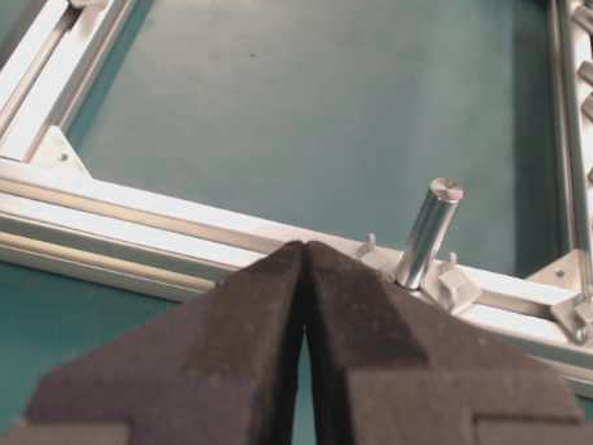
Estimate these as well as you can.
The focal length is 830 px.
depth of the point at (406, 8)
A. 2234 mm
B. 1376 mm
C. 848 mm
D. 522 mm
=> D. 522 mm
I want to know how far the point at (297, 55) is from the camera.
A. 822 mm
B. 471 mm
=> B. 471 mm
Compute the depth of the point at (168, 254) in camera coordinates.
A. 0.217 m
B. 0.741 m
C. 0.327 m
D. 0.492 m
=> C. 0.327 m
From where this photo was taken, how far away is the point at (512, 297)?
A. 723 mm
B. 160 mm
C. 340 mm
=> C. 340 mm
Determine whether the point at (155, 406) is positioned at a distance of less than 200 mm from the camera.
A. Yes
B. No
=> A. Yes
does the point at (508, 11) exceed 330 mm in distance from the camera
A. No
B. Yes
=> B. Yes
